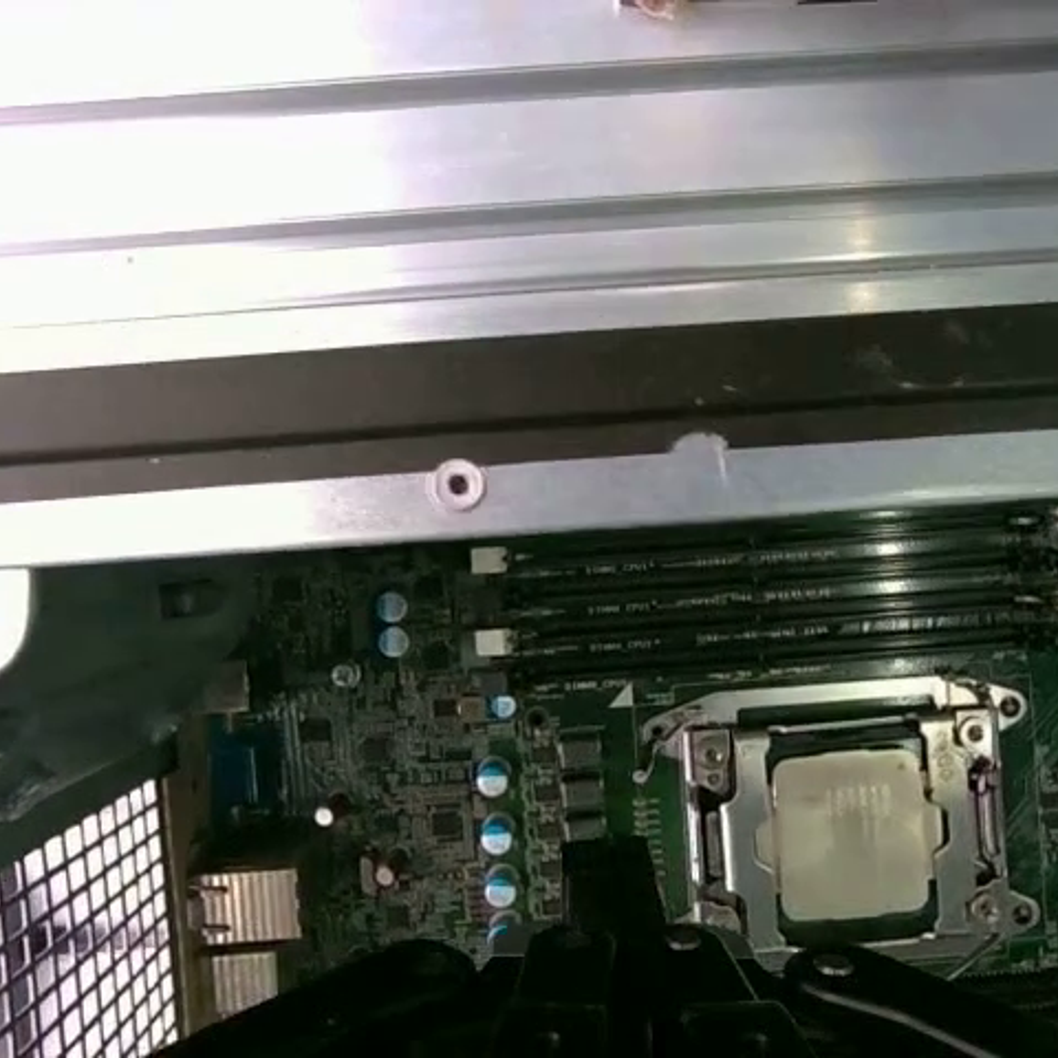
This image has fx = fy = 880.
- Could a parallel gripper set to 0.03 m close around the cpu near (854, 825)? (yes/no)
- No.
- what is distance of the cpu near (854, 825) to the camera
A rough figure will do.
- Somewhere near 22 cm.
